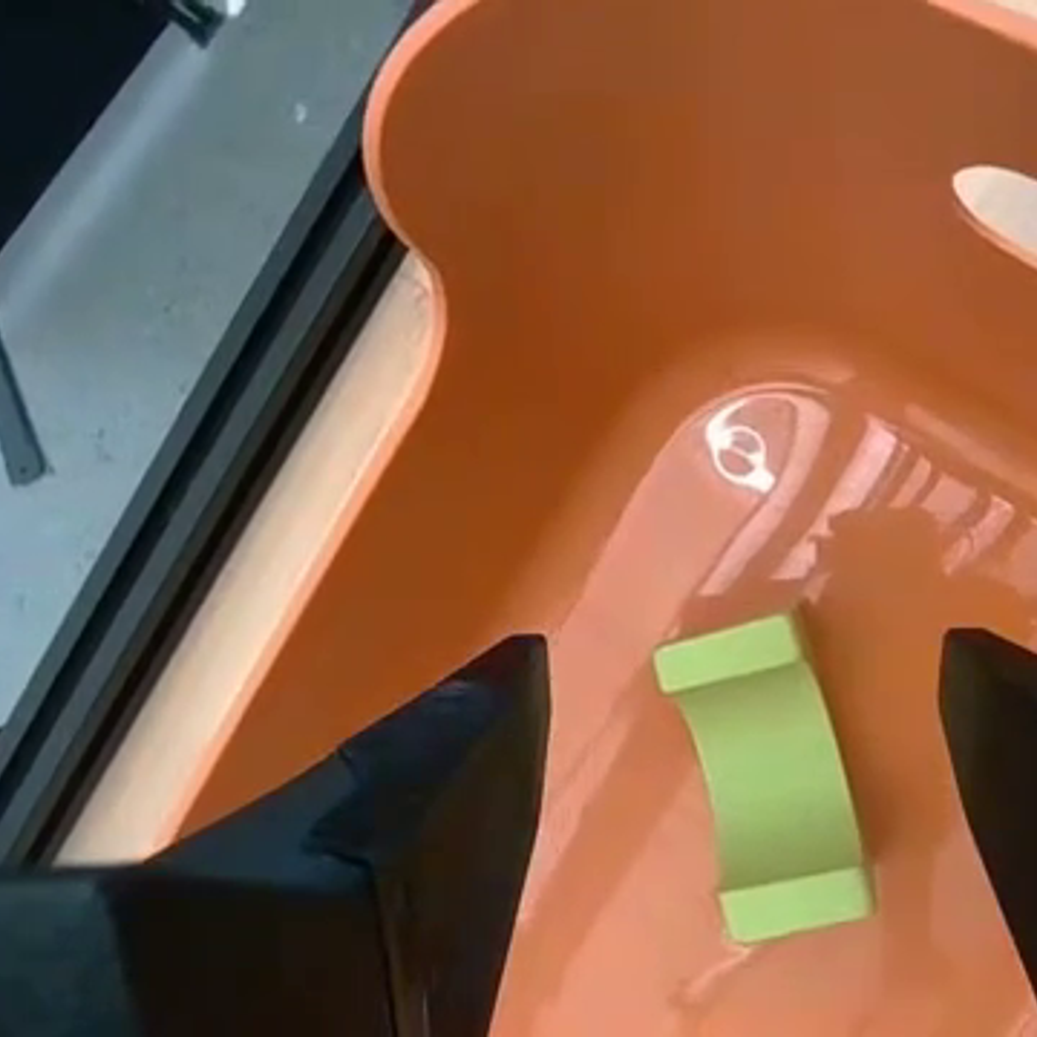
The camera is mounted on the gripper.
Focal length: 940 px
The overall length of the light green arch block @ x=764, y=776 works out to 6 centimeters.
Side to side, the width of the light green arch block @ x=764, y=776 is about 3 centimeters.
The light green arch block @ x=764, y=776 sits 19 centimeters from the camera.
